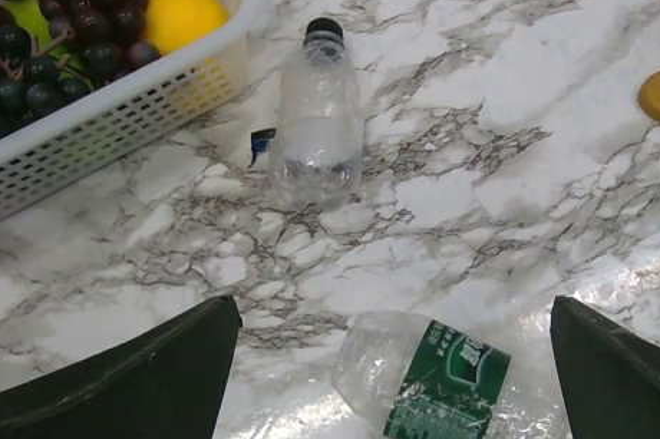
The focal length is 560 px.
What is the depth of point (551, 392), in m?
0.368
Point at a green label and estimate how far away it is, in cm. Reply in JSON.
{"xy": [455, 378], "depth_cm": 32.2}
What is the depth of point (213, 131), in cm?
43.7
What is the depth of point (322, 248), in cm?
40.4
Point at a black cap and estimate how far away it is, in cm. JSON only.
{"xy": [320, 25], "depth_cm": 43.1}
